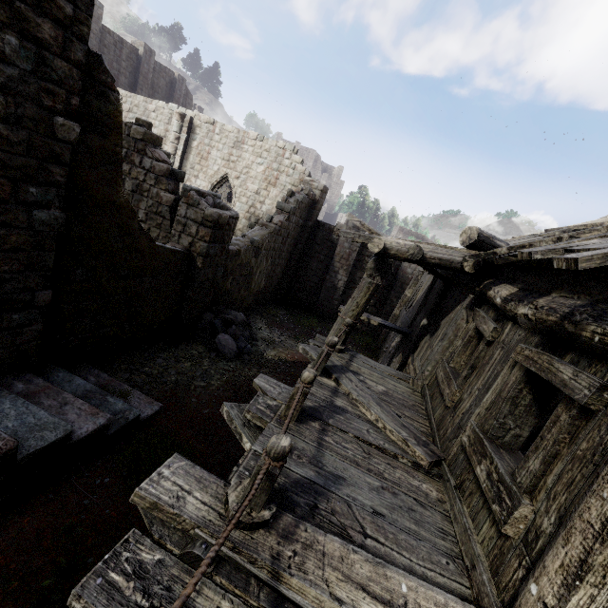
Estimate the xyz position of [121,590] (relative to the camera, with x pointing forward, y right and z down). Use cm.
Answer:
(199, -119, 187)

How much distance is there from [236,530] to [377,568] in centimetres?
119

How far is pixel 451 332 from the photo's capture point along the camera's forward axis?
6.29 m

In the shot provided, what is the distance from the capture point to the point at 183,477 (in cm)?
275

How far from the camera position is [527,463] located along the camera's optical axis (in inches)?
104

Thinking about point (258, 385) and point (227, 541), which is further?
point (258, 385)

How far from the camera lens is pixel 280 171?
18344 mm

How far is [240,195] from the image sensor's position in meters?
19.2

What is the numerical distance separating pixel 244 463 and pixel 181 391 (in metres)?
5.19

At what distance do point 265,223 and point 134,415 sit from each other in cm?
1066

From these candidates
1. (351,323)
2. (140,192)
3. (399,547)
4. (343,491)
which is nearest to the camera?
(399,547)

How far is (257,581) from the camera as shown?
2311 mm

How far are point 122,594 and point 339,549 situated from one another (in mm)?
1588

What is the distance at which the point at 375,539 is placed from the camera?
9.17 feet

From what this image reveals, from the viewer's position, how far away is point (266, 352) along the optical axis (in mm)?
11656

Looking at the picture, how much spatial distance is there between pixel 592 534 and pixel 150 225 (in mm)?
11481

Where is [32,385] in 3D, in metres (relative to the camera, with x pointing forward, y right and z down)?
(5.36, -4.79, 1.43)

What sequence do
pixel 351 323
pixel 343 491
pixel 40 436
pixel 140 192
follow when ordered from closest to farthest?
pixel 343 491
pixel 40 436
pixel 351 323
pixel 140 192

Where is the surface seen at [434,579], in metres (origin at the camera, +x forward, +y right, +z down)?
(2.61, 1.12, 2.37)

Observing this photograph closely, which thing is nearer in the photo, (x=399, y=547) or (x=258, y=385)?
(x=399, y=547)

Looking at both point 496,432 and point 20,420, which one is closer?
point 496,432

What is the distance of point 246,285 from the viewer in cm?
1405

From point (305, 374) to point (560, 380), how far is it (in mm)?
2538
